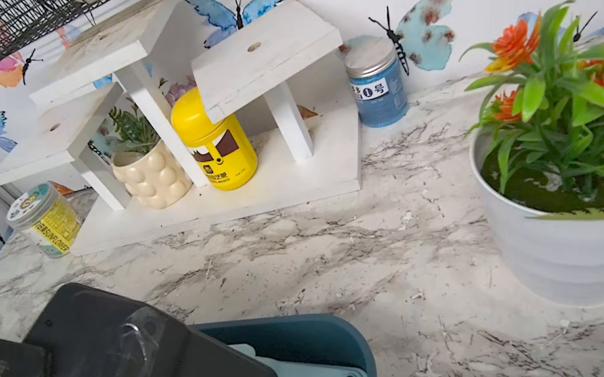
### Estimate the distance from the camera to the spot at [568, 77]. Answer in a sentence.
The range from the camera to the spot at [568, 77] is 22.5 cm.

### Estimate the distance from the camera to the spot at [488, 258]. Answer in a sentence.
The range from the camera to the spot at [488, 258] is 37.8 cm.

### Estimate the distance from the camera to the spot at [469, 297]. Answer in a sentence.
The range from the camera to the spot at [469, 297] is 35.9 cm.

### Estimate the distance from the camera to the spot at [473, 253]. Answer in a sentence.
The range from the camera to the spot at [473, 253] is 38.7 cm.

### Estimate the distance from the camera to the spot at [602, 77]. Answer in a sentence.
The range from the camera to the spot at [602, 77] is 23.0 cm.

